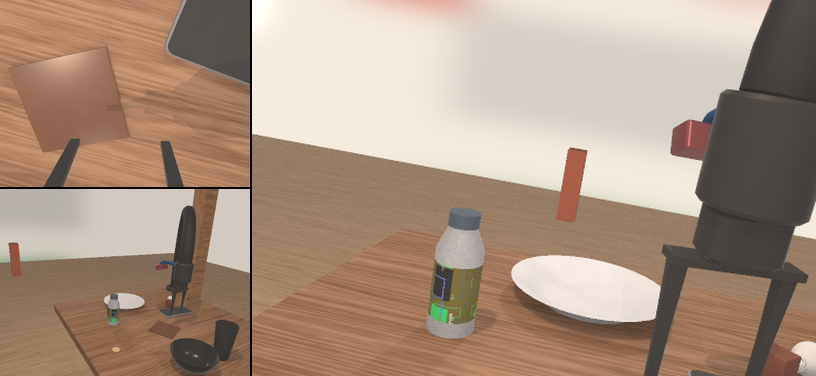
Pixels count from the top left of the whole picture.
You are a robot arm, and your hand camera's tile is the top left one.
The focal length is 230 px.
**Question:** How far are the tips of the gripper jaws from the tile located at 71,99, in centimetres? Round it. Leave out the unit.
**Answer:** 7

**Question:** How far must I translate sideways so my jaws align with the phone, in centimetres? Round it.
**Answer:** right by 10

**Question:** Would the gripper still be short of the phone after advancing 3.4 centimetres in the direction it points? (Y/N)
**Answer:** Y

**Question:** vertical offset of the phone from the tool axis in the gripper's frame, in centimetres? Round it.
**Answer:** up by 7

